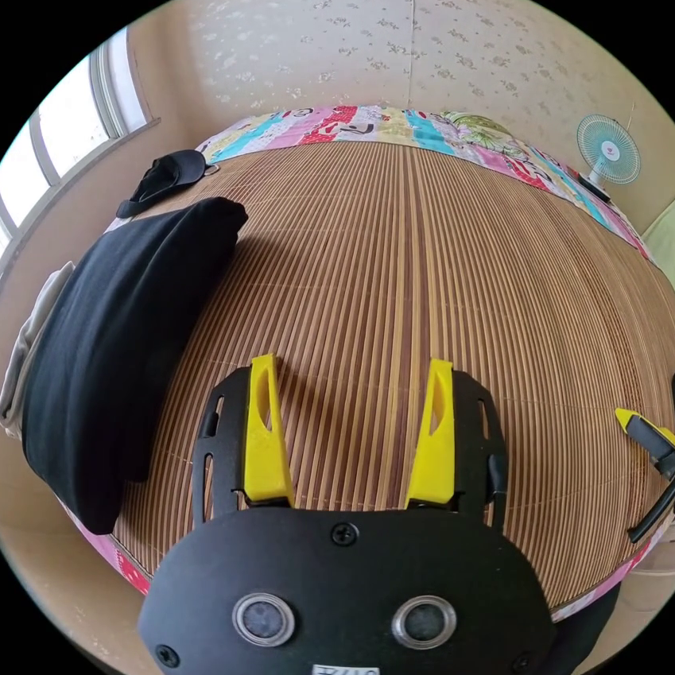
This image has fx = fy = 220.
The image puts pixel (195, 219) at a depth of 19 centimeters.
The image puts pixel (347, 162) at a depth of 37 centimeters.
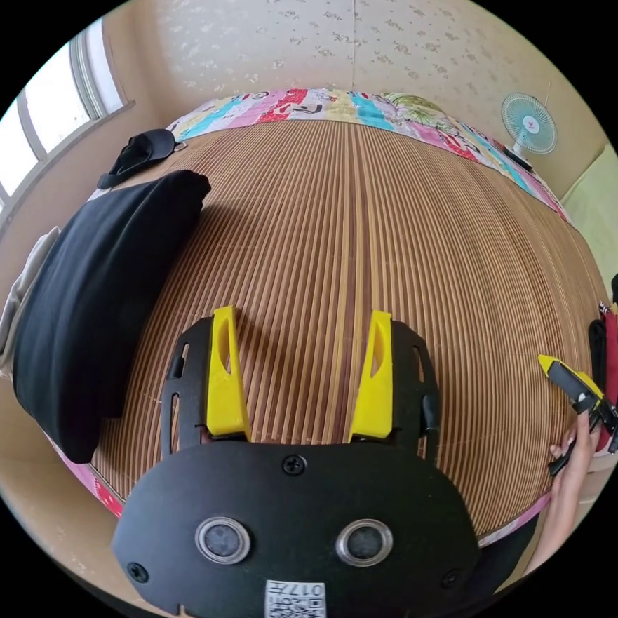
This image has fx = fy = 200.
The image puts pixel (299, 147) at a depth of 32 centimeters.
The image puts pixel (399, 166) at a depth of 29 centimeters.
